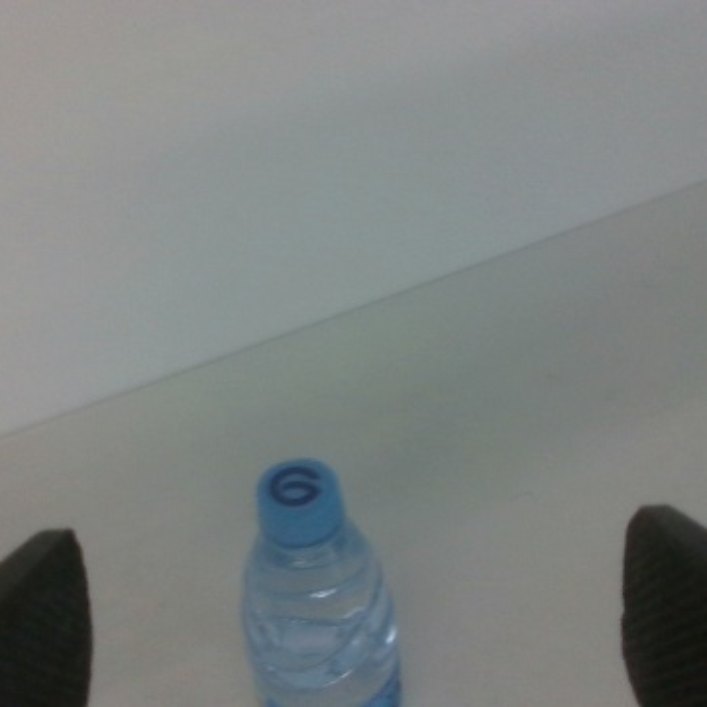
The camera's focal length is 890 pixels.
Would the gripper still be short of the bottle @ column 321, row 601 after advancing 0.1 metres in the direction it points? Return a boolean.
true

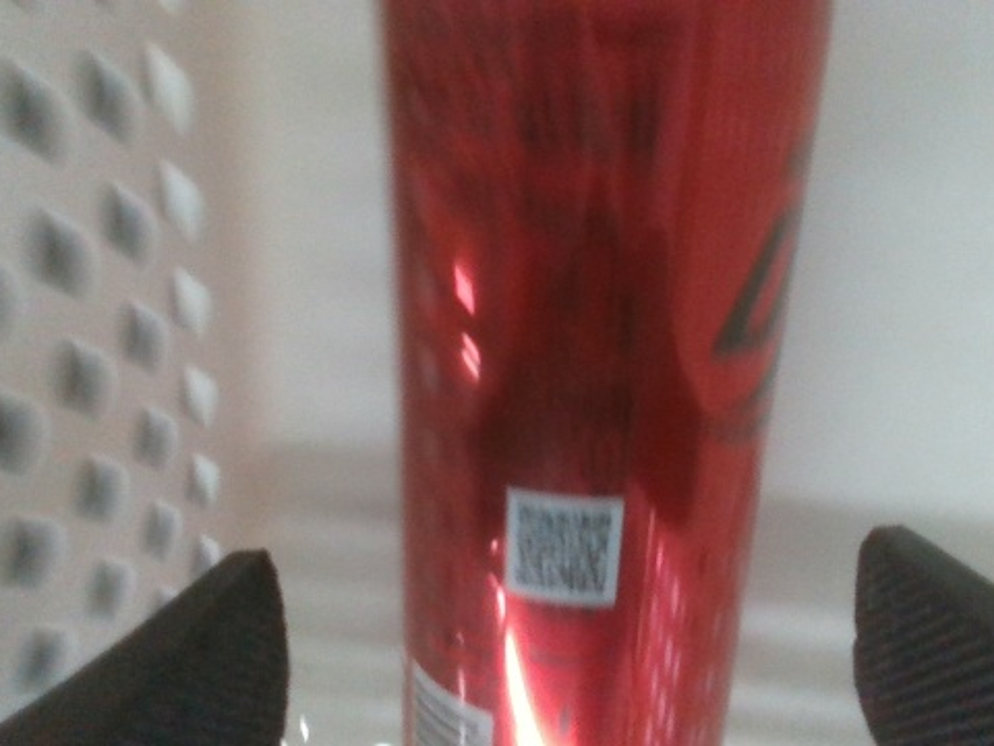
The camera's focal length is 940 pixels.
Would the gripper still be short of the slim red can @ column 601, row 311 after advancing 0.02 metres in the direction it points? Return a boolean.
true

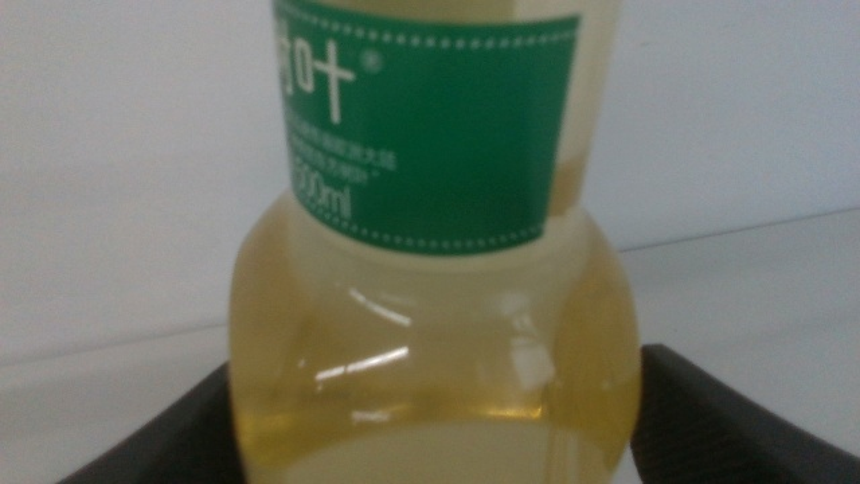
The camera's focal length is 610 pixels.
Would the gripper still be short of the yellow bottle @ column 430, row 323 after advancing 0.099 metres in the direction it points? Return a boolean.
true

